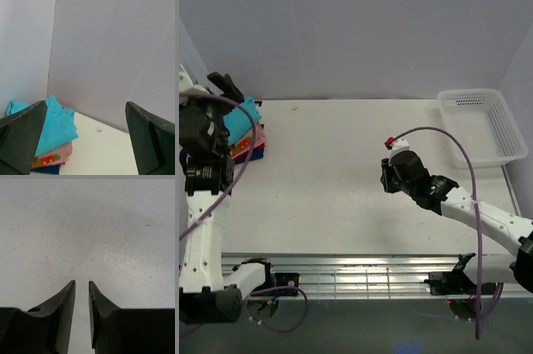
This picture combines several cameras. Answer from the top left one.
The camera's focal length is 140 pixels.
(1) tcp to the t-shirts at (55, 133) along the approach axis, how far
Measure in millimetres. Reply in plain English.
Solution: Projected onto the approach axis, the distance from the fingertips to the t-shirts at (55, 133) comes to 93 millimeters.
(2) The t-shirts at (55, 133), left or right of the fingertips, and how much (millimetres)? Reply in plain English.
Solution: Seen from the wrist camera, the t-shirts at (55, 133) is offset from the fingertips by 103 millimeters to the left.
